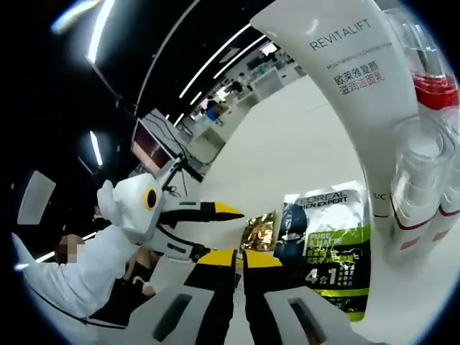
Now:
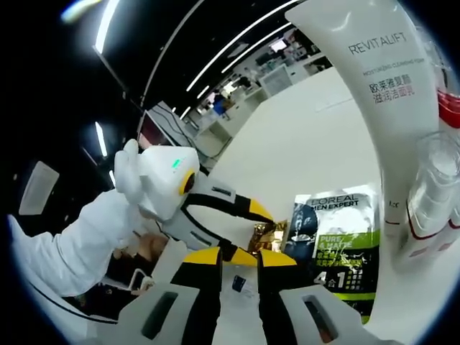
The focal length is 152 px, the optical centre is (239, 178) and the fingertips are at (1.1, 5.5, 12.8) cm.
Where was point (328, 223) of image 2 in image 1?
[318, 221]
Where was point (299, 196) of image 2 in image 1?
[288, 196]
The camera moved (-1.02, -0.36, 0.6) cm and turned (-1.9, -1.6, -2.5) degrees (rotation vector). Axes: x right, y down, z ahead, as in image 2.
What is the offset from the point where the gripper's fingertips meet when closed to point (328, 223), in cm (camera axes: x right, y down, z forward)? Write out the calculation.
Same point in image 1: (318, 221)
Lens distortion: too large to triangulate
Estimated depth ≈ 15.0 cm
Right of the camera ≈ 10.5 cm
Down from the camera ≈ 5.3 cm
From the fingertips = (right, down, depth) - fingertips = (10.5, 5.3, 15.0) - (1.1, 5.5, 12.8) = (9.4, -0.2, 2.2) cm
Would closing now pinch that exact spot? no
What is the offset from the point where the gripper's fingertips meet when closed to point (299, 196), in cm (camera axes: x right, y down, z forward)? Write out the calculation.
Same point in image 1: (288, 196)
Lens distortion: small
Without the rotation = (288, 196) rotated by (1.9, 1.6, 2.5) degrees = (292, 193)
Disparity in x = 292 - 299 = -7 px, too small to triangulate
Estimated depth ≈ 20.9 cm
Right of the camera ≈ 8.8 cm
Down from the camera ≈ 2.6 cm
From the fingertips = (right, down, depth) - fingertips = (8.8, 2.6, 20.9) - (1.1, 5.5, 12.8) = (7.7, -2.9, 8.1) cm
Would closing now pinch that exact spot? no
